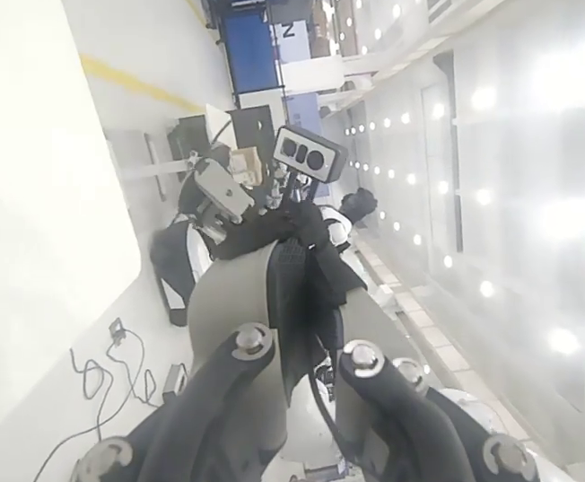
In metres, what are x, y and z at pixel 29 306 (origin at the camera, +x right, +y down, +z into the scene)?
(-0.309, 0.079, 0.493)

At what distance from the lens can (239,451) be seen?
0.086 metres

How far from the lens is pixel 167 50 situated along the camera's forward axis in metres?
3.695

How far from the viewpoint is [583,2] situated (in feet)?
13.701

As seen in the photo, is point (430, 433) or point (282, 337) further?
point (282, 337)

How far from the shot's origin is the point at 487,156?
5.665m

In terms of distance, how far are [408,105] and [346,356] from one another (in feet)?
25.520

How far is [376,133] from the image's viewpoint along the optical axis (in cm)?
748.5

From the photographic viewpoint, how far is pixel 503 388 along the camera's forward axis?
18.199 ft

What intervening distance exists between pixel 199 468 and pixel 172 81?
4092 millimetres

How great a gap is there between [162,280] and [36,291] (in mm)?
2084

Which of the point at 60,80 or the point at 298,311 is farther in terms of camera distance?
the point at 60,80

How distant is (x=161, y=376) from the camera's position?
2290mm

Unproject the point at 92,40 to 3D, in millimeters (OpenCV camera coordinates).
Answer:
(-1082, -1089, 2319)

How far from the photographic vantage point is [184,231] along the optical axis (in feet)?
8.193

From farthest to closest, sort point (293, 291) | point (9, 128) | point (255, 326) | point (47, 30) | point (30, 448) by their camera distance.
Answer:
point (30, 448), point (47, 30), point (9, 128), point (293, 291), point (255, 326)

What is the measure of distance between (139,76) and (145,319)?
1.732 m

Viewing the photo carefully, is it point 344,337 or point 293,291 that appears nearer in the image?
point 344,337

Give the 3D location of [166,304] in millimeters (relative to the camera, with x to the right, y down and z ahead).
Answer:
(-783, 411, 2566)

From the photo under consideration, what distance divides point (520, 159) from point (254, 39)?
4.284 meters

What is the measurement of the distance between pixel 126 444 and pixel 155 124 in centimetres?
329.0

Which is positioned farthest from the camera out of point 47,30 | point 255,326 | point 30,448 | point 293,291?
point 30,448

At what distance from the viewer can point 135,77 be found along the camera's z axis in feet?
9.314
